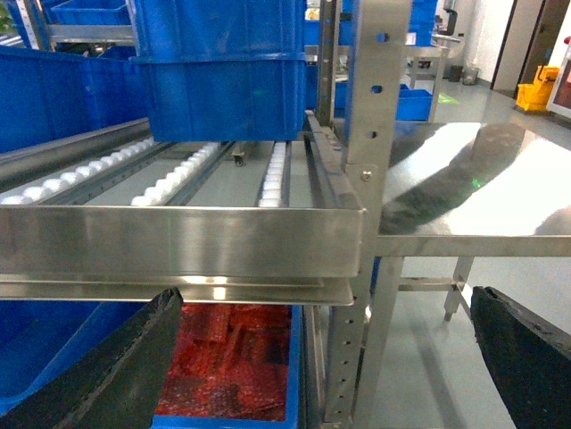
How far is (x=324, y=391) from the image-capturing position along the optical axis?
72.4 cm

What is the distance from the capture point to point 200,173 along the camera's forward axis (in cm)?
58.8

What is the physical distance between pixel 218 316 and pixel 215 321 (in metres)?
0.017

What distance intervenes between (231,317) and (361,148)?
25.14 inches

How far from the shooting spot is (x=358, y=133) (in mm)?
394

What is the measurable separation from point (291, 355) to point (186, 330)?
0.308 m

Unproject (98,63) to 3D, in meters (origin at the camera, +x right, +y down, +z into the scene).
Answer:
(-0.422, -0.345, 0.780)

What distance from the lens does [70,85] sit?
709 millimetres

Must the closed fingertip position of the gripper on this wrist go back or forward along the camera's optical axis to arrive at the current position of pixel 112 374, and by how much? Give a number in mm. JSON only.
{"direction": "back", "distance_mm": 33}

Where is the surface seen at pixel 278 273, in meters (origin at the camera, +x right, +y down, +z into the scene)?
(-0.012, 0.047, 0.325)

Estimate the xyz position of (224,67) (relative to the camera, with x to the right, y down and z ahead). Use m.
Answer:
(-0.132, -0.301, 0.698)

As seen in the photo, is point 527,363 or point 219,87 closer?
point 527,363

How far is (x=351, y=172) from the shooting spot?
416 mm

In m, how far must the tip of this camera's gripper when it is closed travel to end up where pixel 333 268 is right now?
0.224

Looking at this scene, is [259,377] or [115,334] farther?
[259,377]

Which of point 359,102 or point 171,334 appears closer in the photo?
point 171,334

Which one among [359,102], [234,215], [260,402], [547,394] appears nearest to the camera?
[547,394]

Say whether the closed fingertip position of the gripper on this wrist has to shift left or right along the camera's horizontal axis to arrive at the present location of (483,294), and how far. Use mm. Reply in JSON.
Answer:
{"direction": "right", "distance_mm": 41}

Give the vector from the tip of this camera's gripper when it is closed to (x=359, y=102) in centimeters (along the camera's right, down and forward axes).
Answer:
(6.2, -14.8, 27.5)

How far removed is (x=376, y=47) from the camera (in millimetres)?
349

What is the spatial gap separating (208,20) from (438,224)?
0.553m

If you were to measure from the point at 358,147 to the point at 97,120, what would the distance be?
66.4 centimetres

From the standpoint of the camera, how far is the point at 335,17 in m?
0.888

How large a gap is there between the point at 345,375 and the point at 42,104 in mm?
728

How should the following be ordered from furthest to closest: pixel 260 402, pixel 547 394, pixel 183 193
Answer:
pixel 260 402
pixel 183 193
pixel 547 394

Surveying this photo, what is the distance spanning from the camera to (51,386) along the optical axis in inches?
2.58

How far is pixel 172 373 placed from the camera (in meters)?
0.737
